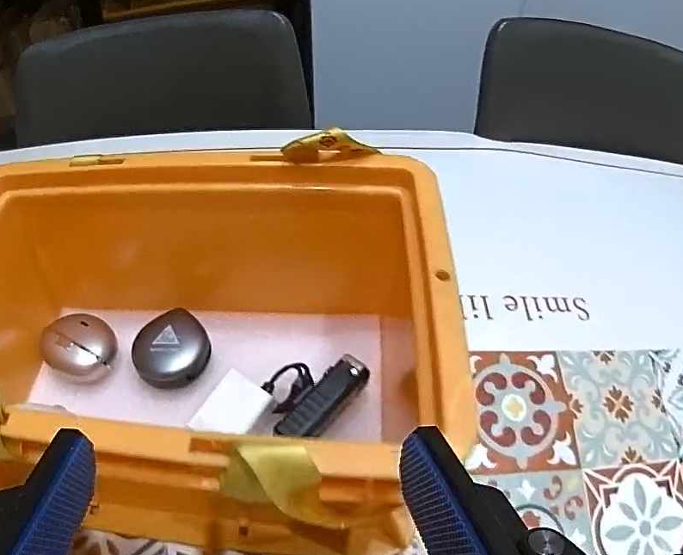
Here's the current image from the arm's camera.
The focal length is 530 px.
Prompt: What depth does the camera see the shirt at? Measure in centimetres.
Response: Not in frame.

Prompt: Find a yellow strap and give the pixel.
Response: (266,474)

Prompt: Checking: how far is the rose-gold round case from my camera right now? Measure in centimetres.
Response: 33.3

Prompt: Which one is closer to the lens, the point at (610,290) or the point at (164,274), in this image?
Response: point at (164,274)

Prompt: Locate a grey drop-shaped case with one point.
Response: (171,349)

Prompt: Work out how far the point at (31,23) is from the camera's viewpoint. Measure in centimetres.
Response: 94.6

